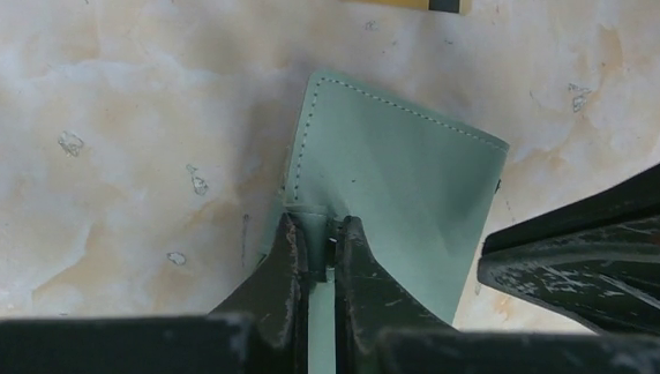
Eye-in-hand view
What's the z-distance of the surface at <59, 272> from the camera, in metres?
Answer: 0.150 m.
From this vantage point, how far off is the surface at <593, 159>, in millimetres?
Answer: 211 mm.
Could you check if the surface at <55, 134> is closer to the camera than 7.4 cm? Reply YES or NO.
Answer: NO.
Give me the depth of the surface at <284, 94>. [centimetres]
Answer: 16.5 cm.
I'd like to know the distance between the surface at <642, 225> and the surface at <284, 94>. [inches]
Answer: 4.2 in.
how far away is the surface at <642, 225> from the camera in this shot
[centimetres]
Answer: 11.2 cm.
